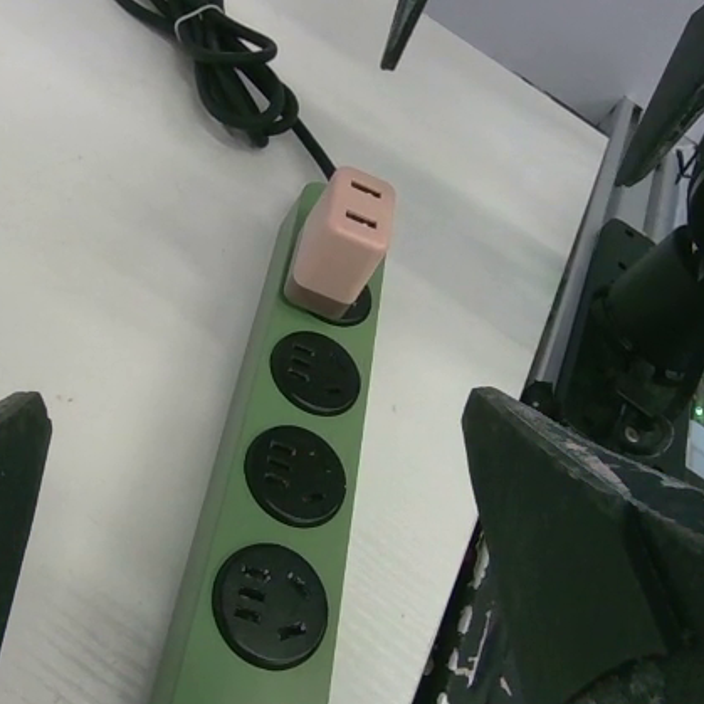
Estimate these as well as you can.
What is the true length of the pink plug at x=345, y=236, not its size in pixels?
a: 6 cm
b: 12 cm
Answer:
a: 6 cm
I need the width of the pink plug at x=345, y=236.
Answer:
3 cm
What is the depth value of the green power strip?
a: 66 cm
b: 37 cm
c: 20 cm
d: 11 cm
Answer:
c: 20 cm
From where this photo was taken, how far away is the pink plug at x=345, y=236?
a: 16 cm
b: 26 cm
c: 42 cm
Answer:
b: 26 cm
